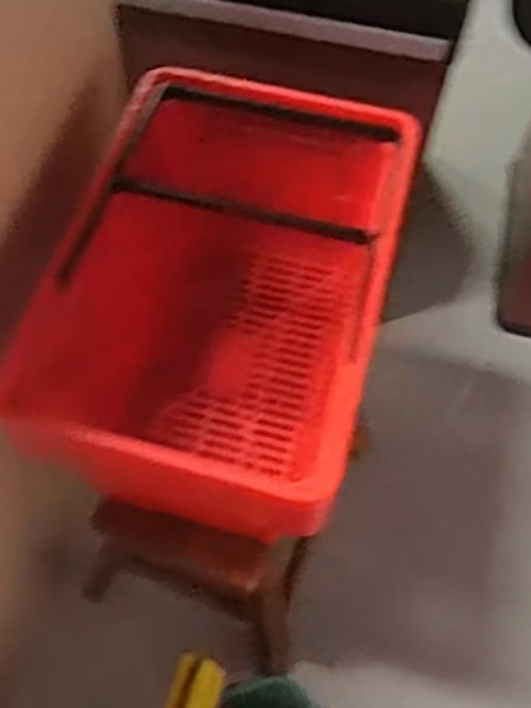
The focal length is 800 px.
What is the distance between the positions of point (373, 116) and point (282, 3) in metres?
0.232

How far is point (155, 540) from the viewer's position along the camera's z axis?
3.372 ft

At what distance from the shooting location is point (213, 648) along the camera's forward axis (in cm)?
145.4

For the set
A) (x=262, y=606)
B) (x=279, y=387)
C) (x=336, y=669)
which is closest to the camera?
(x=279, y=387)

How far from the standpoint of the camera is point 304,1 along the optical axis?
1011 millimetres

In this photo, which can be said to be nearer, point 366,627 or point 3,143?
point 3,143

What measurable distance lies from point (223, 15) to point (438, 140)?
757 millimetres

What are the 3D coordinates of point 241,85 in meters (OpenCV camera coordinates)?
(-0.029, -0.315, 0.922)

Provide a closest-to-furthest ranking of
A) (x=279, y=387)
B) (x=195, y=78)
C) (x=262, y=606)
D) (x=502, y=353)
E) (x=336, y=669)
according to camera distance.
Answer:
(x=195, y=78) → (x=279, y=387) → (x=262, y=606) → (x=336, y=669) → (x=502, y=353)

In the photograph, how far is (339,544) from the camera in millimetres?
1410

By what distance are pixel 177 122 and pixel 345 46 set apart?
0.883ft

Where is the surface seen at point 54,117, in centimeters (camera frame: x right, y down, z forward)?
(-26.0, -29.0, 95.6)

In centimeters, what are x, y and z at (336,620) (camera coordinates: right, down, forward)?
(11.9, 45.0, 140.2)

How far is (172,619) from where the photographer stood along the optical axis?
1476 mm

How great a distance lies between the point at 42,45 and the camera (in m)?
0.928

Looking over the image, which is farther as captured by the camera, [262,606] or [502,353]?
[502,353]

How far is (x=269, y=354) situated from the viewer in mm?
1049

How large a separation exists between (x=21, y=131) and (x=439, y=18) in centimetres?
54.0

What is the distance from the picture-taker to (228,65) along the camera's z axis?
1061mm

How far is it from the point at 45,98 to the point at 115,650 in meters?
0.985

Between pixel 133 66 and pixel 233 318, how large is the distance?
36.1cm

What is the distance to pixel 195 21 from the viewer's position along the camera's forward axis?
1.023 m

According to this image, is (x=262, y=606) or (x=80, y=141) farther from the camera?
(x=262, y=606)
